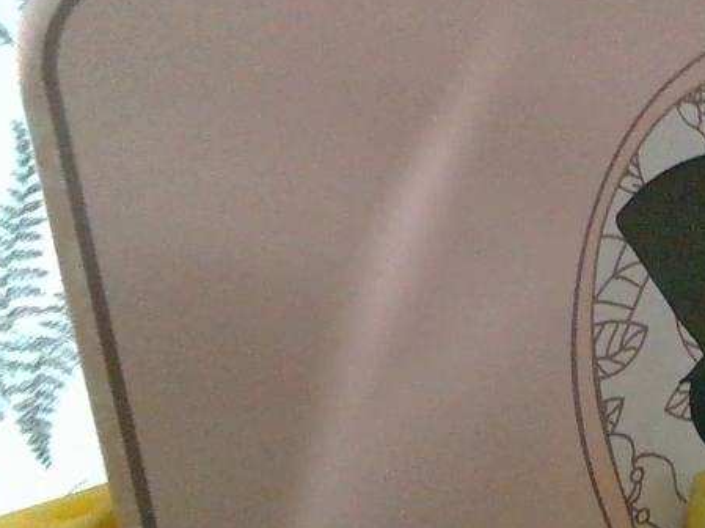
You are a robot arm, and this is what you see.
**Question:** How much distance separates the camera from the surface at (x=652, y=403)? In centimetres, please. Number only.
**Answer:** 9

**Question:** I'd like the distance from the camera to the surface at (x=470, y=302). In centimetres, please. Number only.
**Answer:** 8

**Question:** Need depth of the surface at (x=171, y=120) from the camera. In centimetres, please. Number only.
**Answer:** 7

**Question:** Please tell me the depth of the surface at (x=192, y=195) as seen from the camera. In centimetres, please. Number only.
**Answer:** 7

**Question:** I want to know how far the surface at (x=222, y=439) is from the camera. In centimetres, please. Number only.
**Answer:** 7

